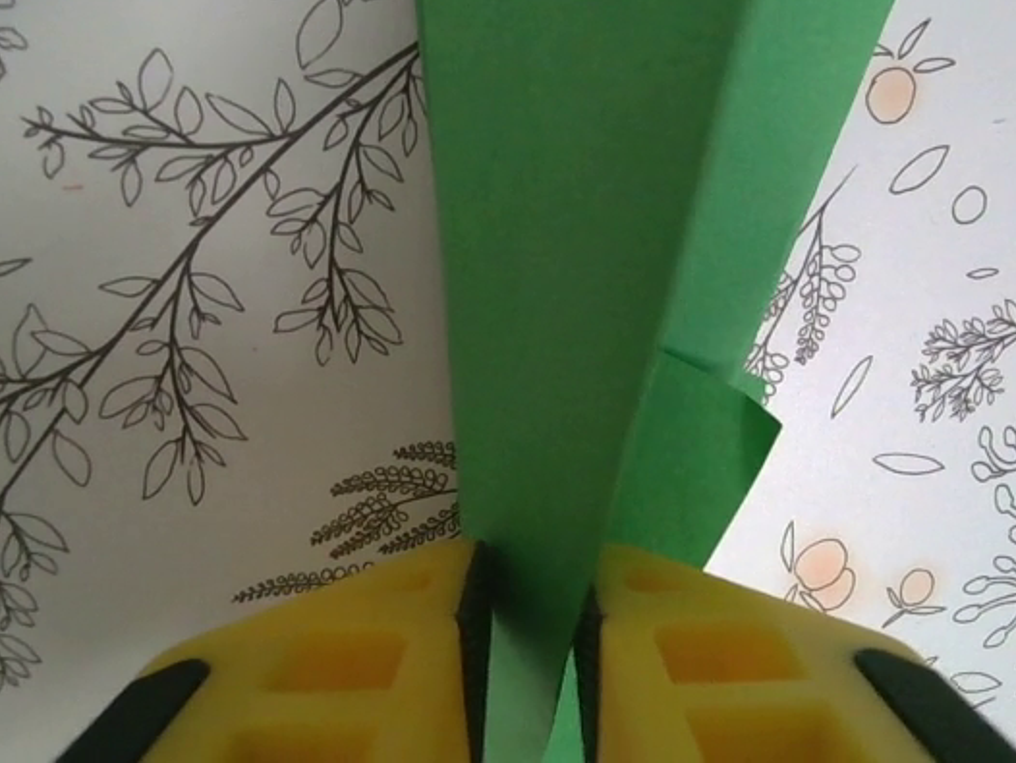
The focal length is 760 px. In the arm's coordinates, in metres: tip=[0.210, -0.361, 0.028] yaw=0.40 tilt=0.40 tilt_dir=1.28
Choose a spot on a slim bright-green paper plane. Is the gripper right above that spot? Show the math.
Slim bright-green paper plane: pixel (601, 410)
Going straight down, the gripper lands at: (531, 576)
Gap right in the picture ≈ 0.003 m
Gap up in the picture ≈ 0.026 m
Picture right, in the arm's axes = (cos(yaw), sin(yaw)) = (cos(0.40), sin(0.40)) = (0.921, 0.389)
Picture up, in the arm's axes = (-sin(yaw), cos(yaw)) = (-0.389, 0.921)
Move = gap right × picture right + gap up × picture up = 0.003 × (0.921, 0.389) + 0.026 × (-0.389, 0.921) = (-0.007, 0.025) m
New position = tip + move = (0.210, -0.361) + (-0.007, 0.025) = (0.203, -0.336) m
Length of the move = √((-0.007)² + 0.025²) = 0.026 m
Lined up (within 0.02 m)? 0.026 ≥ 0.02, so no
